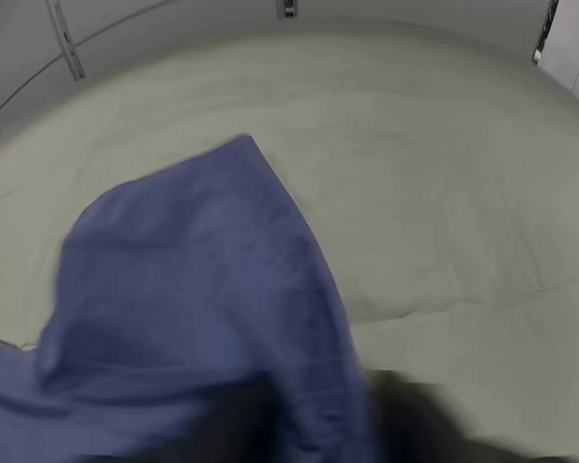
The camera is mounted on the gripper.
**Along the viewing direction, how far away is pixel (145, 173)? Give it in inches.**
8 in

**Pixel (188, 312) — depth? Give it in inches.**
4 in

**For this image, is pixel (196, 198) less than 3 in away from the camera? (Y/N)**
N

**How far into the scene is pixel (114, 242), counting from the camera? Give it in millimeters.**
127 mm

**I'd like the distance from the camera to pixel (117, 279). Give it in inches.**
5 in

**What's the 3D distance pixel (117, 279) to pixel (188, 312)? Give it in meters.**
0.05 m

